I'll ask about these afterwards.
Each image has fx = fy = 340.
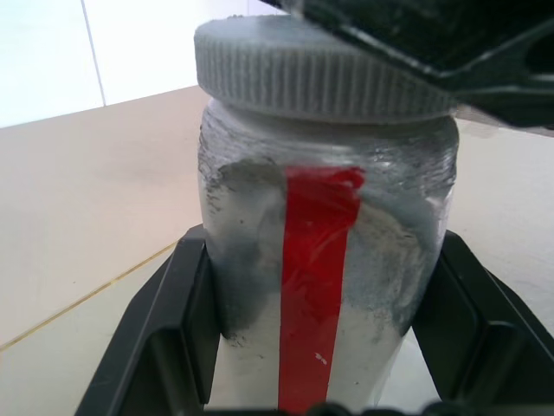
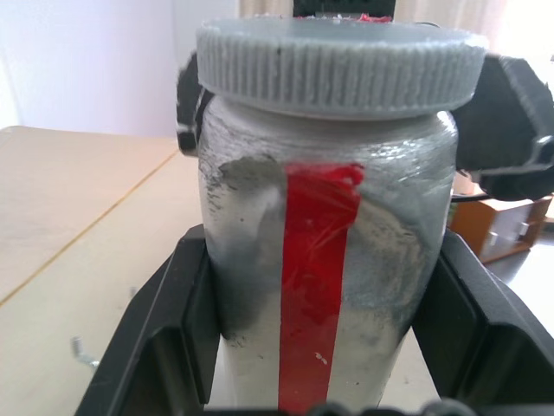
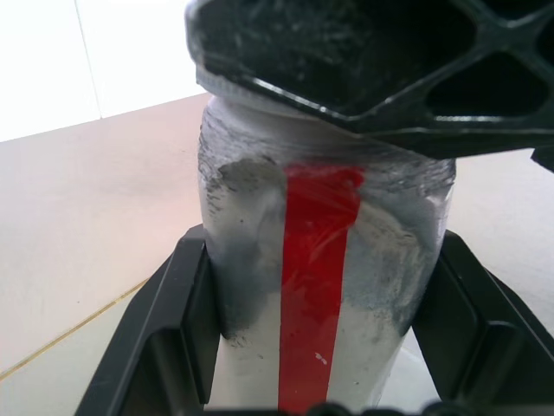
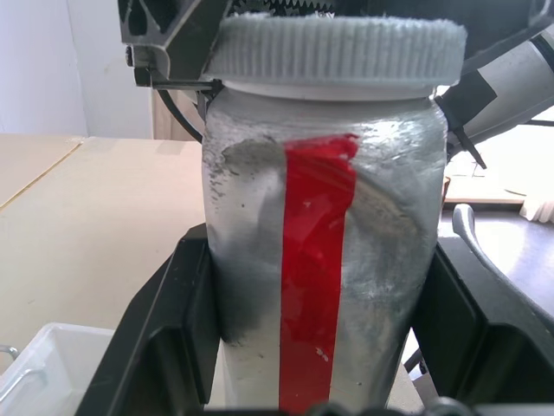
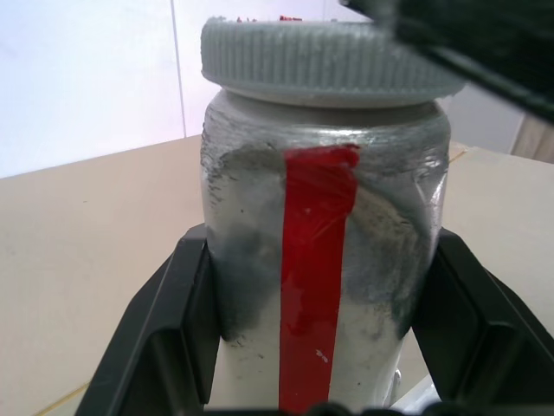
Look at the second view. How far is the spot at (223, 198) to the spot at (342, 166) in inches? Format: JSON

{"answer_in": 0.9}

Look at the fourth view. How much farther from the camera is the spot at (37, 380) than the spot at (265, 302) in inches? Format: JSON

{"answer_in": 3.8}

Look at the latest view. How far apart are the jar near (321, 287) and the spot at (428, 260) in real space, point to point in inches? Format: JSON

{"answer_in": 0.9}

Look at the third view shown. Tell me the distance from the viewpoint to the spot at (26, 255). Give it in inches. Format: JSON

{"answer_in": 10.7}

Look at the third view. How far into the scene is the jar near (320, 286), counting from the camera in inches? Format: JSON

{"answer_in": 2.5}

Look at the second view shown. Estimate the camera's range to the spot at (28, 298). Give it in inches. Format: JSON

{"answer_in": 10.0}

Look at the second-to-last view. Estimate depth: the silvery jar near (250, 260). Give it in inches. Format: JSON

{"answer_in": 2.6}

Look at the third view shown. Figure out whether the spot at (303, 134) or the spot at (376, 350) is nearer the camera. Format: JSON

{"answer": "spot at (303, 134)"}

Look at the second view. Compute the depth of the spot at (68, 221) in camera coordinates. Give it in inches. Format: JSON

{"answer_in": 13.6}

